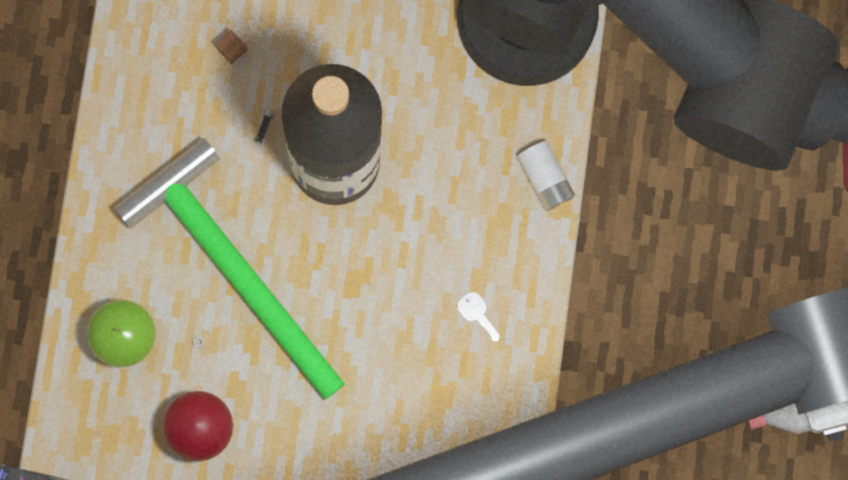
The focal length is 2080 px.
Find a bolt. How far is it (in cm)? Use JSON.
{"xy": [264, 124], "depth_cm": 203.7}
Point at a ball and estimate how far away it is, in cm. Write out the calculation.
Location: (197, 426)
Endpoints: (162, 426), (232, 426)
Apparent size = 232 - 162 = 70 px
Real size ≈ 6.5 cm
Depth = focal length × real size / apparent size = 2080 × 6.5 / 70 = 193.1 cm
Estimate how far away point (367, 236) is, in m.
2.033
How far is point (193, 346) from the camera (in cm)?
201.3
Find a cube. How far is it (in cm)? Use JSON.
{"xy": [231, 47], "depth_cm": 203.4}
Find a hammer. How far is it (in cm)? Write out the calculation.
Location: (227, 257)
Endpoints: (159, 172), (332, 394)
Apparent size = √((332 - 159)² + (394 - 172)²) = 281 px
Real size ≈ 27.3 cm
Depth = focal length × real size / apparent size = 2080 × 27.3 / 281 = 202.1 cm
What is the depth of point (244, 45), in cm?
203.5
